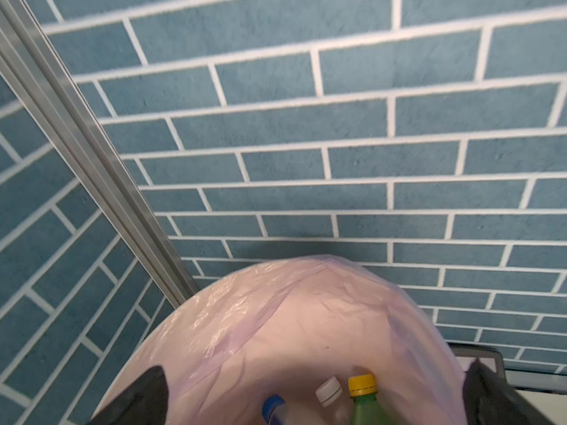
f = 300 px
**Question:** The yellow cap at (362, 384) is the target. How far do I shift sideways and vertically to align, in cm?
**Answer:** 5.9 right, 23.9 down

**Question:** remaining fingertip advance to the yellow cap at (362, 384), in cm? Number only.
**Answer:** 15.9

